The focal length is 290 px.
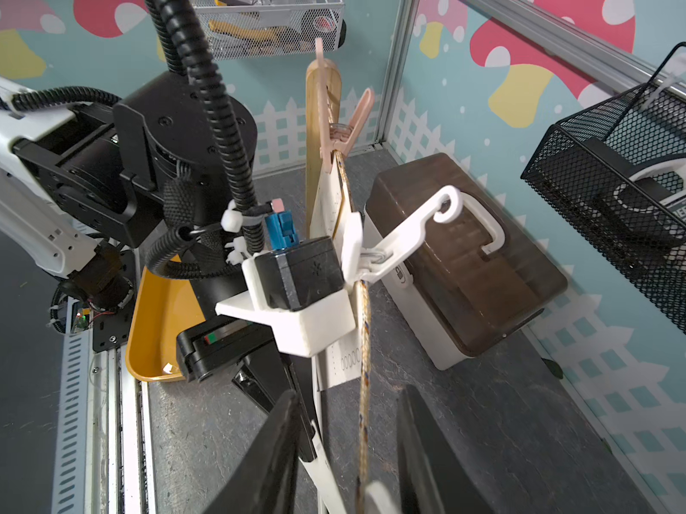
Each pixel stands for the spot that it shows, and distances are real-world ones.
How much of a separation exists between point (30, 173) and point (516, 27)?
646mm

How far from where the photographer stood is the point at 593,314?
52.0 cm

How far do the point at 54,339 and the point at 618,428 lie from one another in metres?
1.042

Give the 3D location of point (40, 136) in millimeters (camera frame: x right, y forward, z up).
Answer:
(-209, 197, 78)

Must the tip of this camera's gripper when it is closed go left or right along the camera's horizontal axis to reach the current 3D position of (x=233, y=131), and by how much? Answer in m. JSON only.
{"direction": "left", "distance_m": 0.045}

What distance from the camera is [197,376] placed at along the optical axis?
6.44 inches

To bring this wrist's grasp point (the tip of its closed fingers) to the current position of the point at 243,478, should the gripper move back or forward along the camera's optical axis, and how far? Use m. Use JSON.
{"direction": "back", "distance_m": 0.036}

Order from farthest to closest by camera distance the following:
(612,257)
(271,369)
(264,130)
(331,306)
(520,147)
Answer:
(264,130) > (520,147) > (612,257) > (271,369) > (331,306)

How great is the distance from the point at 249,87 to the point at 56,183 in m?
0.584

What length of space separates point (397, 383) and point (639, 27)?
0.602 metres

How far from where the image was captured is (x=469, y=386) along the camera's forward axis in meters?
0.553

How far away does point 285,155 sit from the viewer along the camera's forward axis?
87.3 centimetres

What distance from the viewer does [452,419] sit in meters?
0.520

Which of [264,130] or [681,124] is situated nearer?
[681,124]

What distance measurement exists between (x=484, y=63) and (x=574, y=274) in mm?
422

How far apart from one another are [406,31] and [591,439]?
2.978 feet

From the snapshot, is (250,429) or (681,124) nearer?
(681,124)

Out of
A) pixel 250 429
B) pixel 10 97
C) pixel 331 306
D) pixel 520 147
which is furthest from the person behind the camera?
pixel 520 147

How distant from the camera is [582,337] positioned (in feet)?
1.809

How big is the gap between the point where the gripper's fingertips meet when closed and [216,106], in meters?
0.112

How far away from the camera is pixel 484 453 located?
0.497 metres

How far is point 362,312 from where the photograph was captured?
0.463 ft

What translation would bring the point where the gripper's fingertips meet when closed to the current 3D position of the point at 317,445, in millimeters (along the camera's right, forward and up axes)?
(-18, 96, -68)

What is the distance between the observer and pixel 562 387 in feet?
1.866

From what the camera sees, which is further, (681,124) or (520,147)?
(520,147)

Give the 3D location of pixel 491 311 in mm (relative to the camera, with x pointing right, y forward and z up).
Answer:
(203, 395, -69)

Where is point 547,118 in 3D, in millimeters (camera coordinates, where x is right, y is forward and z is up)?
(357, 495, 227)
